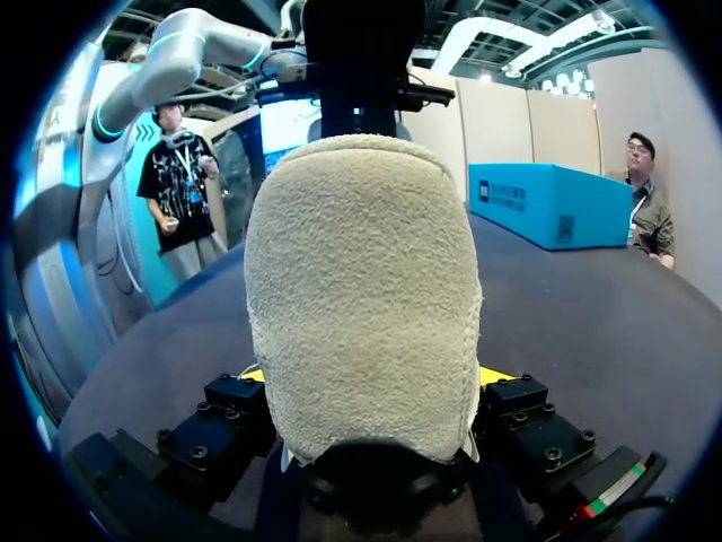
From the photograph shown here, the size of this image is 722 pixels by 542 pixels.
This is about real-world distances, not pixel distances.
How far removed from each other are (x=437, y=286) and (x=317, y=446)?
0.170 feet

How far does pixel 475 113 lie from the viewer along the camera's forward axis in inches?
66.50

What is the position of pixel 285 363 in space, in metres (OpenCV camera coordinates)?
(-0.022, 0.021, 0.053)

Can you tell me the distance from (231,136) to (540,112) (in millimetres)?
3153

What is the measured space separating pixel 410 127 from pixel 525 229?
169.6 cm

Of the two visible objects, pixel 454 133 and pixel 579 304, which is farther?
pixel 454 133

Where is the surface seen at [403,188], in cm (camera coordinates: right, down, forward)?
(0.6, -2.1, 5.2)

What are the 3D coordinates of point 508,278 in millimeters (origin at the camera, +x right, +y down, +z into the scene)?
(154, 1, 249)

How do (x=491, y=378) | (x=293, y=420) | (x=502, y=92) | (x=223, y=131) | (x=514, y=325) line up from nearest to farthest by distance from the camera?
(x=293, y=420) → (x=491, y=378) → (x=514, y=325) → (x=502, y=92) → (x=223, y=131)

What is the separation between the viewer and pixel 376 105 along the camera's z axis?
123 millimetres

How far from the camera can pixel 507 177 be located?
1.323 ft

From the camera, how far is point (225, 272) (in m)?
0.356

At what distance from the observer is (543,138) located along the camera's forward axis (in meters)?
1.655

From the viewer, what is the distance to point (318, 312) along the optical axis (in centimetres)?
5.2

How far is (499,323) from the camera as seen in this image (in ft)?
0.586

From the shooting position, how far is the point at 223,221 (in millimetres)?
2088

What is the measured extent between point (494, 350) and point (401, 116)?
1.947m

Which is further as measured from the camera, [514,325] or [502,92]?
[502,92]

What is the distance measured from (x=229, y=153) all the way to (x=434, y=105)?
2024 mm

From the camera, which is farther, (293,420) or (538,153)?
(538,153)

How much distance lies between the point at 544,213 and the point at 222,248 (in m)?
1.533

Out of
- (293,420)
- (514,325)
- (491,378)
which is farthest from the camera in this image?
(514,325)

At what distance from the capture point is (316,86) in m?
0.109
